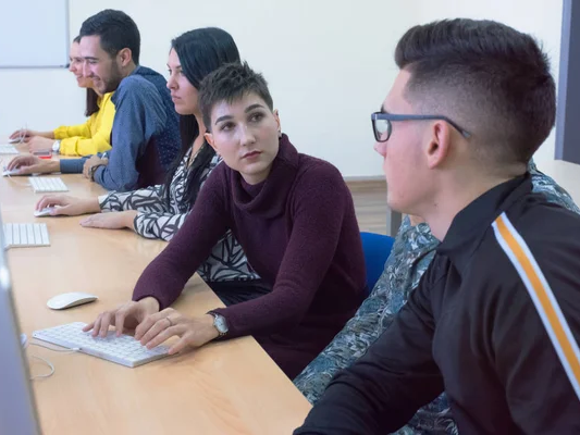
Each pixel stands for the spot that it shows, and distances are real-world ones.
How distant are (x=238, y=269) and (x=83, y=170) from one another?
1516mm

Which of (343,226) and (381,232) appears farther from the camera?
(381,232)

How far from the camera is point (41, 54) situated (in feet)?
17.4

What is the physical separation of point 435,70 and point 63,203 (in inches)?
71.4

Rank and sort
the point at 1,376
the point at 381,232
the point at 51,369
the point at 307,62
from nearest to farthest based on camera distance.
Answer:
the point at 1,376 < the point at 51,369 < the point at 381,232 < the point at 307,62

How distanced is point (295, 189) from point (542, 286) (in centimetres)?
98

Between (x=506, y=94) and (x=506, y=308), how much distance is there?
0.29m

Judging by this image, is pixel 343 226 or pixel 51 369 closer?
pixel 51 369

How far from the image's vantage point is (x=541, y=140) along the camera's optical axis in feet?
3.13

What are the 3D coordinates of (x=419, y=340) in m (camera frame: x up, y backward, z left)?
(-0.18, -1.07, -0.19)

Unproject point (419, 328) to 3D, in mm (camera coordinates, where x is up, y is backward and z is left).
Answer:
(-160, -1076, -186)

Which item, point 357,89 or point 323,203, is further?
point 357,89

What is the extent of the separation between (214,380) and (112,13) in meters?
2.47

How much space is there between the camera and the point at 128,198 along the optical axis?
100 inches

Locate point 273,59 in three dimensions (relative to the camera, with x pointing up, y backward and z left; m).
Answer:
(1.22, -5.82, 0.13)

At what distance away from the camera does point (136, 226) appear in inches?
86.9

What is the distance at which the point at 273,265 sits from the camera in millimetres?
1826

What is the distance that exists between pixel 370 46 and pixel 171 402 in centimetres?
522

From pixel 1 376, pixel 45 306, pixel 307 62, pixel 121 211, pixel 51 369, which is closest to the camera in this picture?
pixel 1 376

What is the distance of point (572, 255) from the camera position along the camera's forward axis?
2.53 ft

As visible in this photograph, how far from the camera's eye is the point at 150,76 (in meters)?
3.11

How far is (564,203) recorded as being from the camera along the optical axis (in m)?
1.14

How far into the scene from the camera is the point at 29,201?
8.84 ft
